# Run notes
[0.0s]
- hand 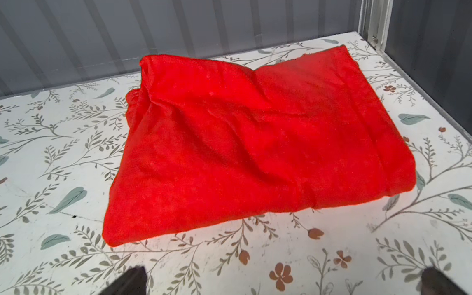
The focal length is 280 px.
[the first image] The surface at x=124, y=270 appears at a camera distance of 23 centimetres.
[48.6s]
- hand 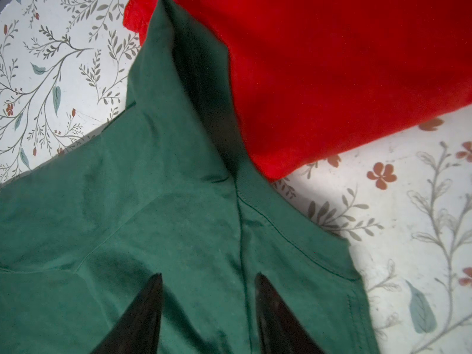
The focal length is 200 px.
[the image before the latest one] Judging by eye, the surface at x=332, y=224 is 22 centimetres from the camera.
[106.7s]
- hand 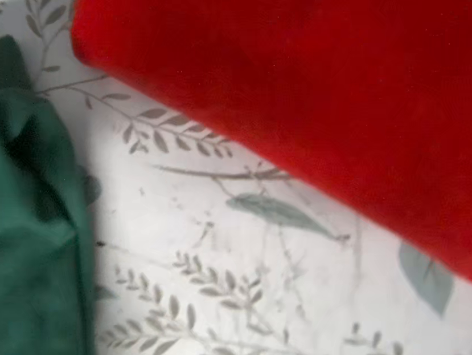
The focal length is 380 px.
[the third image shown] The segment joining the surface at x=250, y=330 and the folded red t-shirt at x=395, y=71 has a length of 9 centimetres.
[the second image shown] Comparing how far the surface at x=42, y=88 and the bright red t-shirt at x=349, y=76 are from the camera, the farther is the surface at x=42, y=88.
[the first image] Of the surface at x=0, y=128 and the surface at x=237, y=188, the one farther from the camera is the surface at x=0, y=128.
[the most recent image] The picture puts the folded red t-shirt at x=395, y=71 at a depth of 12 centimetres.
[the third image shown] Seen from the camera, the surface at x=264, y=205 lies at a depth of 16 centimetres.
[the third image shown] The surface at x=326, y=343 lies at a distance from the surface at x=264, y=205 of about 5 centimetres.
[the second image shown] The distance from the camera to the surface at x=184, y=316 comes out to 19 centimetres.
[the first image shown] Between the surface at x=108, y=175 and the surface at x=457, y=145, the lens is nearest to the surface at x=457, y=145.
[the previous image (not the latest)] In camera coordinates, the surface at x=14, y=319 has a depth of 26 centimetres.
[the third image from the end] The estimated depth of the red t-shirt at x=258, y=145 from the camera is 24 centimetres.
